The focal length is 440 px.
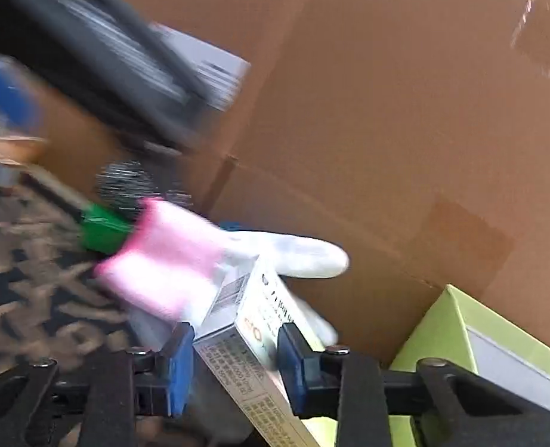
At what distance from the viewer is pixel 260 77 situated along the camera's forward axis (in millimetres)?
282

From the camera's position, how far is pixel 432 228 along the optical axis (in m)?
0.283

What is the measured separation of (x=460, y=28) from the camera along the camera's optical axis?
24.8 centimetres

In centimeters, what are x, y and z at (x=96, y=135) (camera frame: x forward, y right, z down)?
(31.5, -13.5, -6.7)

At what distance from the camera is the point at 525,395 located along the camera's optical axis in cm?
26.9

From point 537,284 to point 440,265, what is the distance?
0.257ft

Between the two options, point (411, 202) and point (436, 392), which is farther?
point (411, 202)

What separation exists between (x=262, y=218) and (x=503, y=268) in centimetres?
17.3

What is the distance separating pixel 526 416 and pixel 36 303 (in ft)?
0.784

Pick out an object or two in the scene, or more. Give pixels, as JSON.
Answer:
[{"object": "small white printed carton", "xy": [255, 347]}, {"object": "glove", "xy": [174, 263]}]

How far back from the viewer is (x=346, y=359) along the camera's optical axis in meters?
0.093

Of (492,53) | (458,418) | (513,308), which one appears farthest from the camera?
(513,308)

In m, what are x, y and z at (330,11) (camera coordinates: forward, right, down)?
(0.263, 0.038, -0.136)

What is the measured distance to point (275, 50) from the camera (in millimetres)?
277

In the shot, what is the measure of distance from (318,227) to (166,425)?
16.1cm

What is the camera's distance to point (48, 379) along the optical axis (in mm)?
75

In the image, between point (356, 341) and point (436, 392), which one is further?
point (356, 341)

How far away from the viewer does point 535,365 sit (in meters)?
0.267
